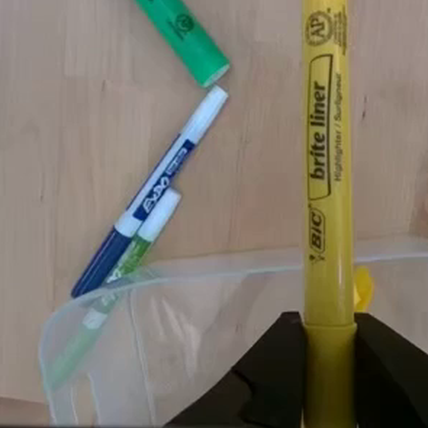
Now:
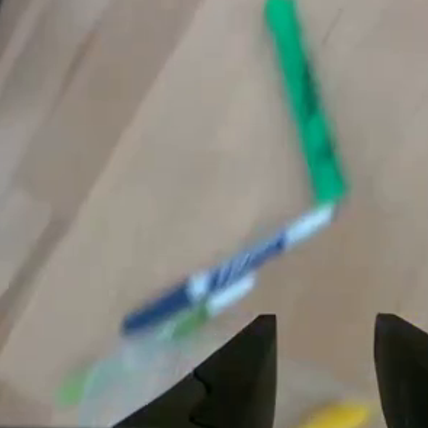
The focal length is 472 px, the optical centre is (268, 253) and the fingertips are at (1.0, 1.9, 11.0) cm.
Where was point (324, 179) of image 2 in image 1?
[198, 56]
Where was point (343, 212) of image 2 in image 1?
[233, 83]
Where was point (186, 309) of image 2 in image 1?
[125, 250]
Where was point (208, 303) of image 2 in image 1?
[142, 232]
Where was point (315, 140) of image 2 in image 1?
[167, 15]
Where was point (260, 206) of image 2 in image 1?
[148, 116]
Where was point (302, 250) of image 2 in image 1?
[211, 138]
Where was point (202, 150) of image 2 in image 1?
[59, 80]
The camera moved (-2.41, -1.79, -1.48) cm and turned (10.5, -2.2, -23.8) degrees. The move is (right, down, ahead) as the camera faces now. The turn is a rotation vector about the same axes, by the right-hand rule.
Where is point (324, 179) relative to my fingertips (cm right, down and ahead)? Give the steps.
In image 1: (198, 56)
Lens distortion: small
Corrected for the turn = (198, 56) rotated by (-10.5, 2.2, 23.8) degrees = (283, 142)
Parallax in x = 283 - 324 = -41 px
Pixels from centre = 283 - 268 = 15 px
Depth = (focal length * move right - pixels from centre * move ahead) / parallax = (472 * (-2.41) - 15 * (-1.48)) / (-41) = (-1137.52 - (-22.2)) / (-41) = -1115.32 / (-41) = 27.2 cm
Right of the camera = (x - centre x) * depth / focal length = (324 - 268) * 27.2 / 472 = 3.2 cm
Down from the camera = (y - centre y) * depth / focal length = (179 - 253) * 27.2 / 472 = -4.3 cm
From the fingertips = (right, down, depth) - fingertips = (3.2, -4.3, 27.2) - (1.0, 1.9, 11.0) = (2.2, -6.2, 16.2) cm
Would closing now pinch that exact spot? no
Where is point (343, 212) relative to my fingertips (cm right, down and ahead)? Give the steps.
In image 1: (233, 83)
Lens distortion: small
Corrected for the turn = (233, 83) rotated by (-10.5, 2.2, 23.8) degrees = (303, 177)
Parallax in x = 303 - 343 = -40 px
Pixels from centre = 303 - 268 = 35 px
Depth = (focal length * move right - pixels from centre * move ahead) / parallax = (472 * (-2.41) - 35 * (-1.48)) / (-40) = (-1137.52 - (-51.8)) / (-40) = -1085.72 / (-40) = 27.1 cm
Right of the camera = (x - centre x) * depth / focal length = (343 - 268) * 27.1 / 472 = 4.3 cm
Down from the camera = (y - centre y) * depth / focal length = (212 - 253) * 27.1 / 472 = -2.4 cm
From the fingertips = (right, down, depth) - fingertips = (4.3, -2.4, 27.1) - (1.0, 1.9, 11.0) = (3.3, -4.3, 16.1) cm
Would closing now pinch that exact spot? no
